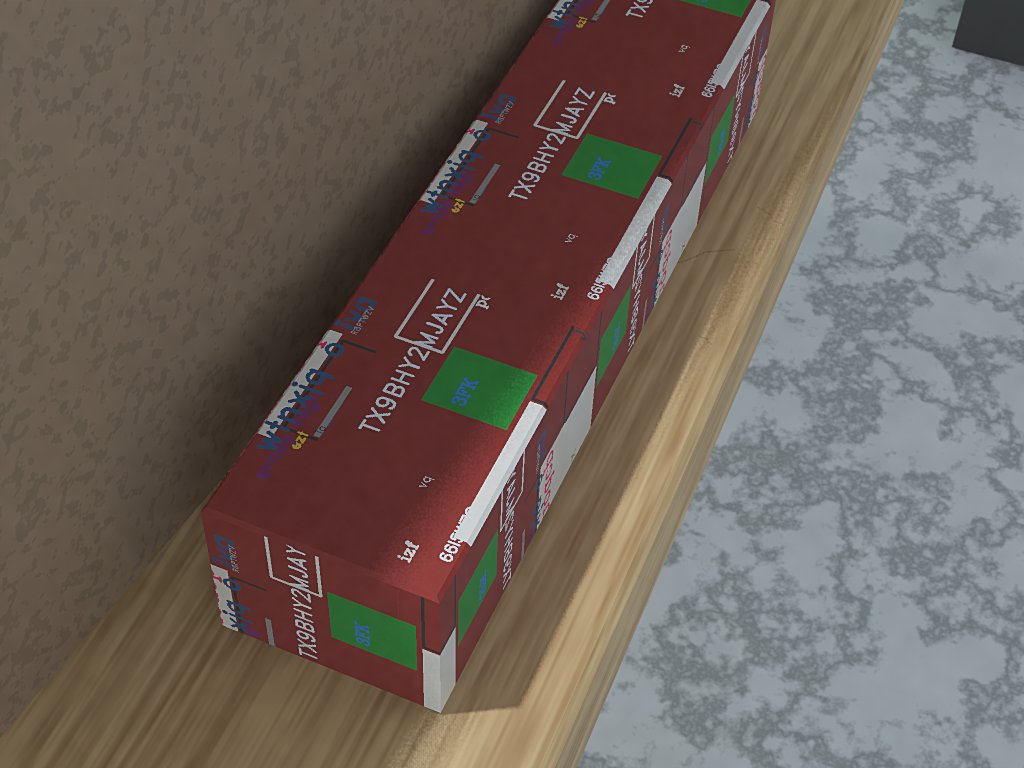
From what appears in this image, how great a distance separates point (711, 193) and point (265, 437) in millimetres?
141

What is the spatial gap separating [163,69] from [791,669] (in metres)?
1.018

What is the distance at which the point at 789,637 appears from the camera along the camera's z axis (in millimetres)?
1224

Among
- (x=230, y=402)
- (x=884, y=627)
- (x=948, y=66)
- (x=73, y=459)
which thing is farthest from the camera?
(x=948, y=66)

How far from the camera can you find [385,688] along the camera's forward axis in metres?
0.297

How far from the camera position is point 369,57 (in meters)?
0.315

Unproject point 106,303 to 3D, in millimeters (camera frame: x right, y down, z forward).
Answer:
(-65, -13, 266)

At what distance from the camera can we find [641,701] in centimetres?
118.5

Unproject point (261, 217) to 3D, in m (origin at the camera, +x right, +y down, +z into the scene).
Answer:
(-0.046, -0.030, 0.301)

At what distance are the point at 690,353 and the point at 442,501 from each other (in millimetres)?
93

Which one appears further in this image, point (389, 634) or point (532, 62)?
point (532, 62)

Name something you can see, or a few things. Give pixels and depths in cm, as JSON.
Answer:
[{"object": "box", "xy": [483, 345], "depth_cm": 30.5}]

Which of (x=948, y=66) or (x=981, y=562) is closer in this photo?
(x=981, y=562)

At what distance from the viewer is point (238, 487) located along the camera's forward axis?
0.924ft

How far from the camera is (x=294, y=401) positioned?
29.5cm

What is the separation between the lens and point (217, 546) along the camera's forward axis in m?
0.285

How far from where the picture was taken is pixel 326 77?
303 millimetres

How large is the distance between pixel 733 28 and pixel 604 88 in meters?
0.037
